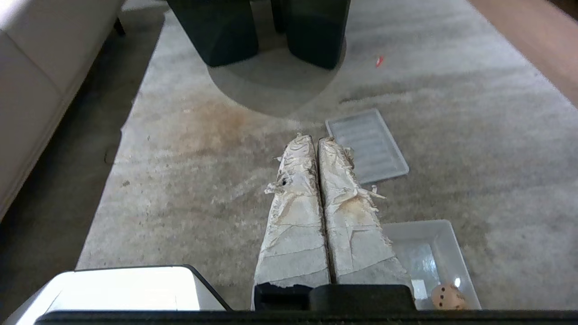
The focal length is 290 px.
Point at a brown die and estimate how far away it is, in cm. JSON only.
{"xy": [447, 297], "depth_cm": 58.9}
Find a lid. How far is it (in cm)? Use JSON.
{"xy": [367, 143], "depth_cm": 92.1}
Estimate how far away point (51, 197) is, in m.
0.936
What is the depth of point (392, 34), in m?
1.275
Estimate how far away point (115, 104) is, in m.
1.192
